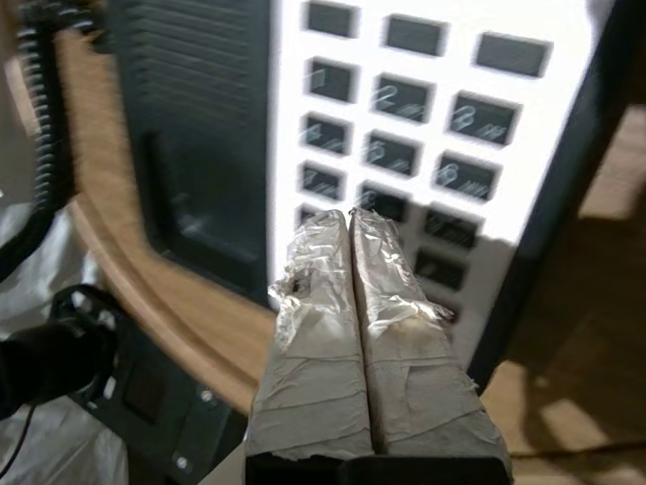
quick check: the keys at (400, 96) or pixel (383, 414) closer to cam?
pixel (383, 414)

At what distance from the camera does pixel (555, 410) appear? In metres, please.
0.187 m

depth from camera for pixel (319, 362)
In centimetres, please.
8.4 cm

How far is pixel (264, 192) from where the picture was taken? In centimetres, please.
16.5 cm

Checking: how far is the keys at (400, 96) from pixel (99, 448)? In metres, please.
0.947 m

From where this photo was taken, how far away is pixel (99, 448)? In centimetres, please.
85.6 cm

